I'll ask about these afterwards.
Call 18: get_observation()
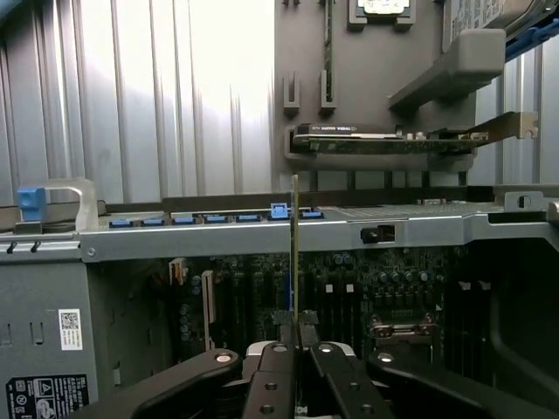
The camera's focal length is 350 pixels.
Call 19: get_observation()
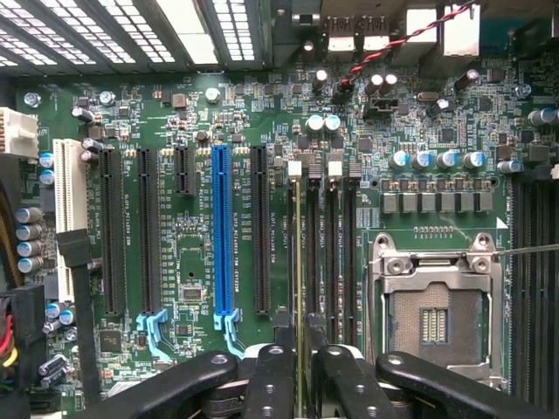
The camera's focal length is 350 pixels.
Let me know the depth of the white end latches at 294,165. 171 mm
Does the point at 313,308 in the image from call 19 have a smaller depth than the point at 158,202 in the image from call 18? yes
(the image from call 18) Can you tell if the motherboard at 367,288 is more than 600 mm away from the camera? no
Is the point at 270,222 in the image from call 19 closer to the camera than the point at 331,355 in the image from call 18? no
